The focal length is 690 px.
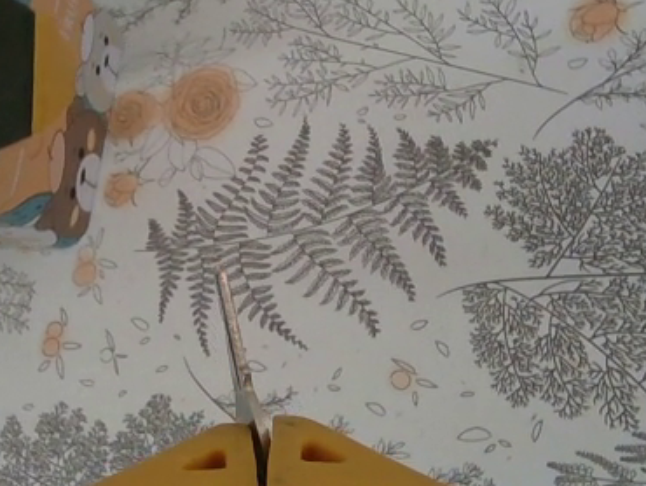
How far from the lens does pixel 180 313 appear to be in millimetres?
299

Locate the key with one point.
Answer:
(236, 338)

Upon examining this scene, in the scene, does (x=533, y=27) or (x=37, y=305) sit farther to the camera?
(x=37, y=305)

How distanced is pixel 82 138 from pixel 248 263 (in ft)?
0.337

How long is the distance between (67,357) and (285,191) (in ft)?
0.416

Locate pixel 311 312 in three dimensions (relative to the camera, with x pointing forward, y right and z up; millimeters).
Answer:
(282, -5, -28)

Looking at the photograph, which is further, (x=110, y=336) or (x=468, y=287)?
(x=110, y=336)

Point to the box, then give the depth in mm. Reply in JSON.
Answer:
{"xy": [56, 72], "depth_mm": 199}

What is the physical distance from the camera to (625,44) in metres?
0.274

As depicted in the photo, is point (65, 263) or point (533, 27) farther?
point (65, 263)

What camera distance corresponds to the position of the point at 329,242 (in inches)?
11.36

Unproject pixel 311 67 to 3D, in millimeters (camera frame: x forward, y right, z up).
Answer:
(314, -5, 81)

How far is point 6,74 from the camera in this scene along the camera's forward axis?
18.4cm

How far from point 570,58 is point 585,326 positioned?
106mm

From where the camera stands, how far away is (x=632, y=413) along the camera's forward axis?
24.1 cm

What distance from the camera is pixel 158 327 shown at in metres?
0.301

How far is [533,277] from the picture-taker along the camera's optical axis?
10.28 inches

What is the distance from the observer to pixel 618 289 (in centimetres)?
25.2

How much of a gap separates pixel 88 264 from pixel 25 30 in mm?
154
